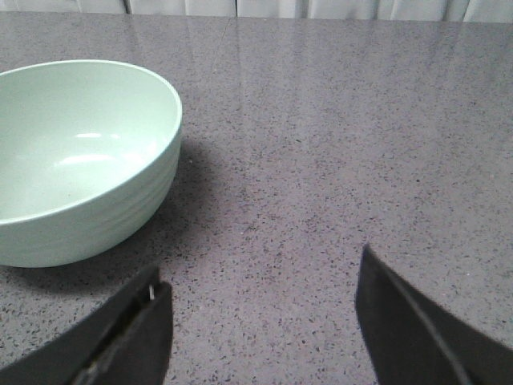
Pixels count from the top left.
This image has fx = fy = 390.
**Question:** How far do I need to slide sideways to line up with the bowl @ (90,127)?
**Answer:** The left/right displacement of the bowl @ (90,127) relative to the tool tip is 16.0 centimeters to the left.

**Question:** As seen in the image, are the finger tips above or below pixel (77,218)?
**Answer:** The finger tips appear below pixel (77,218) in the image.

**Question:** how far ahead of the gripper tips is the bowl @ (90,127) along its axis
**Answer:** The forward offset of the bowl @ (90,127) from the gripper's fingertips along the gripper's pointing direction is 27.9 centimeters.

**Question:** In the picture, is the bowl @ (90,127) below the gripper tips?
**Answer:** No.

